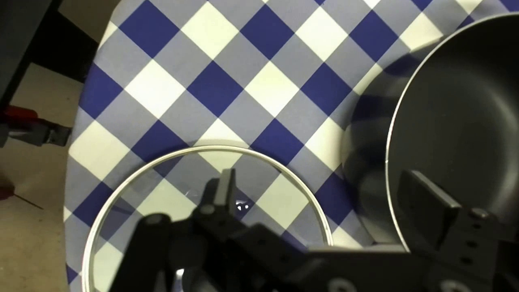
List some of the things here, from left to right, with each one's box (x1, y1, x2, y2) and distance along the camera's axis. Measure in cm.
- blue checkered tablecloth: [64, 0, 519, 292], 31.4 cm
- glass pot lid: [82, 146, 332, 292], 31.4 cm
- black cooking pot: [343, 13, 519, 246], 33.5 cm

